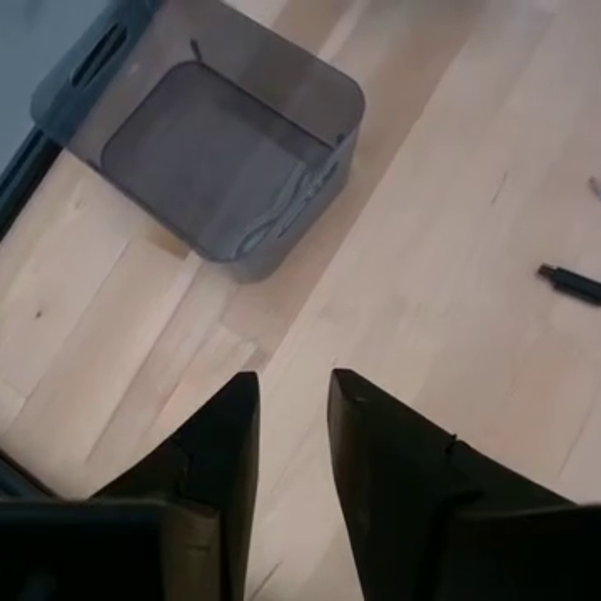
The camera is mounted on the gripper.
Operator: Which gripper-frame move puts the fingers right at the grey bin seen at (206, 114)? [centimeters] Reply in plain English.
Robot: Travel 3.9 cm left, 5.2 cm up and 35.1 cm forward.
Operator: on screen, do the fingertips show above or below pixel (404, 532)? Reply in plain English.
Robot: The fingertips appear above pixel (404, 532) in the image.
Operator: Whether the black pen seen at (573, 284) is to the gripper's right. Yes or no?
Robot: Yes
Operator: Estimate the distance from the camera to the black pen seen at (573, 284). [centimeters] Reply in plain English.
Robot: About 33.5 cm.
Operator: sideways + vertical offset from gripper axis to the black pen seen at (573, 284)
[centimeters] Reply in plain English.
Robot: The alignment correction needed for the black pen seen at (573, 284) in the gripper's own frame is 19.7 cm right and 4.7 cm down.
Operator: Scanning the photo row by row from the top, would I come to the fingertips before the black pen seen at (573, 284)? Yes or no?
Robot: No.
